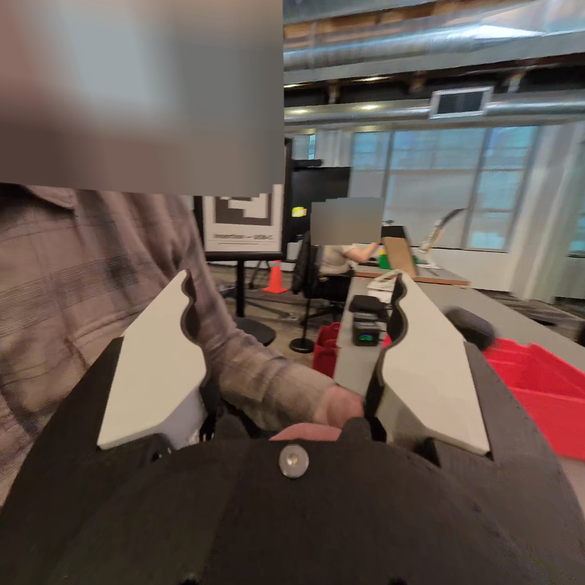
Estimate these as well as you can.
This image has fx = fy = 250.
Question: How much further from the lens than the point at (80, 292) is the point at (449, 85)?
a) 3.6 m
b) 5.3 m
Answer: a

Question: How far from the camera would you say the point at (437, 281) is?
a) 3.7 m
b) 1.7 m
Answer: b

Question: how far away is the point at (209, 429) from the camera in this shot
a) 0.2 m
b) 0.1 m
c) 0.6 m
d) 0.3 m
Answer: d

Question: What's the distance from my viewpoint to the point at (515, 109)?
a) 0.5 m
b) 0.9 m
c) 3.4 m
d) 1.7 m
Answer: c

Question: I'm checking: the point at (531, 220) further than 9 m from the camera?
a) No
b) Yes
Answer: a

